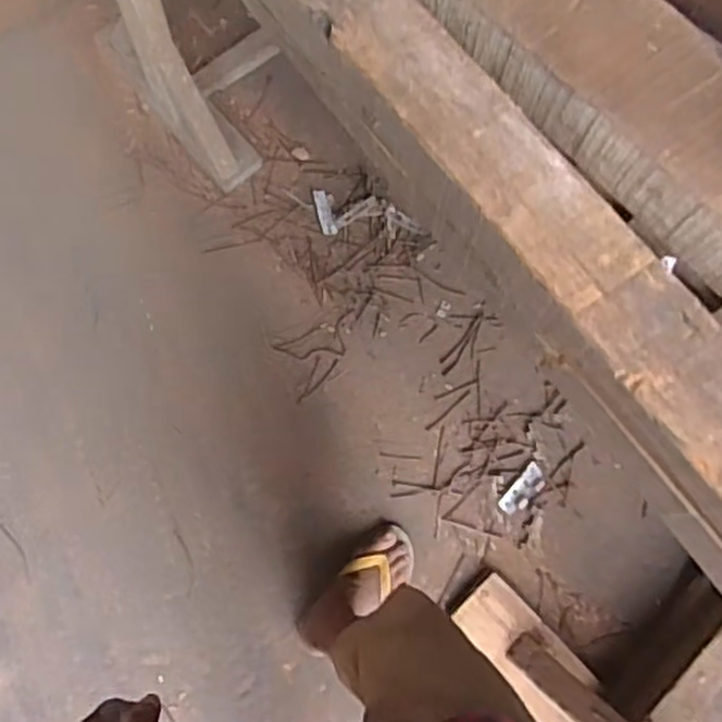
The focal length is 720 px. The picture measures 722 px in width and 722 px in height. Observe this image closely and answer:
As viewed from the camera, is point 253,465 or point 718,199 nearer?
point 718,199

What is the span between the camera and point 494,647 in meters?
1.235

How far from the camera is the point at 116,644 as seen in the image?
125.5cm

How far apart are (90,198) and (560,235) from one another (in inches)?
45.86

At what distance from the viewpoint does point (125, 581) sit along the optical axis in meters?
1.274

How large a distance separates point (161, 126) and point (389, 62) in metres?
1.038

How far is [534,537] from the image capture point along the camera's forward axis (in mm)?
1310

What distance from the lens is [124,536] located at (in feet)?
4.222

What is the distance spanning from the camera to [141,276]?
4.489ft

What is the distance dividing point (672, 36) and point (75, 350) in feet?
3.791

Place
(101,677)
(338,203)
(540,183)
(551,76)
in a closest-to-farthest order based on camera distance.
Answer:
(540,183) < (551,76) < (101,677) < (338,203)

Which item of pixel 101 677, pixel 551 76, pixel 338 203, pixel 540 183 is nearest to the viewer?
pixel 540 183

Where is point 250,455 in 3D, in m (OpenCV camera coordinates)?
(-0.207, 0.167, 1.317)

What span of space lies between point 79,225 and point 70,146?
0.181 m

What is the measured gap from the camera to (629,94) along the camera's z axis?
1.795 ft

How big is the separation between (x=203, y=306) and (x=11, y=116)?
2.062ft

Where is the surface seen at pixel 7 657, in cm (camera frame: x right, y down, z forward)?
(-62.0, 51.3, 123.4)

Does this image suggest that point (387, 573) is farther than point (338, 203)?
No

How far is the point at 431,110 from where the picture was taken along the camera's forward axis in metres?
0.510

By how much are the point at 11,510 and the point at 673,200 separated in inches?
47.96

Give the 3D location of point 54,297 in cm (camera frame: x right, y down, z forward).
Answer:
(-62.3, -12.8, 137.9)

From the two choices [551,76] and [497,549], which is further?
[497,549]

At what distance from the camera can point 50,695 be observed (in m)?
1.223
